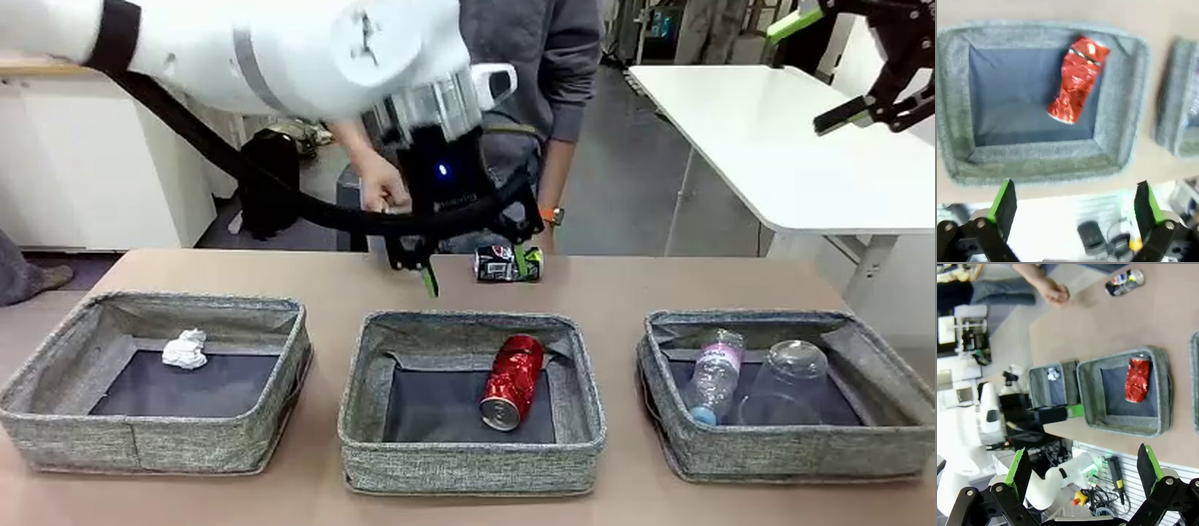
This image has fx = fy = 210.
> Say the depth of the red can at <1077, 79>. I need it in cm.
It's about 28.3cm away.
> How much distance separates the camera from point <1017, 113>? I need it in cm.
32.6cm.
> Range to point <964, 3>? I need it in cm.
The camera is 24.1cm from point <964, 3>.
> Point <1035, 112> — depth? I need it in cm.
It's roughly 33.3cm from the lens.
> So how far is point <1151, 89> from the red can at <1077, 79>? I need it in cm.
Around 16.5cm.
